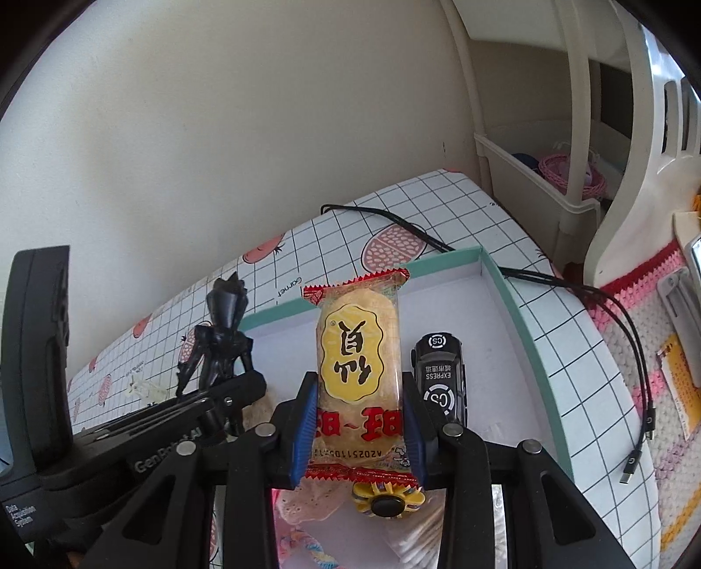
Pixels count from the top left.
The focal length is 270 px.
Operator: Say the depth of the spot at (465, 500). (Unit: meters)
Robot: 0.047 m
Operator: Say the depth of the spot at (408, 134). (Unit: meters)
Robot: 0.325 m
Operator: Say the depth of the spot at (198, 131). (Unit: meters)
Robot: 0.264 m
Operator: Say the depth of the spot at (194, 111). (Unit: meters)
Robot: 0.241 m
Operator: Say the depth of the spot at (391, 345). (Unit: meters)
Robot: 0.109 m
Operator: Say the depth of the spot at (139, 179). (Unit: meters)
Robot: 0.270 m
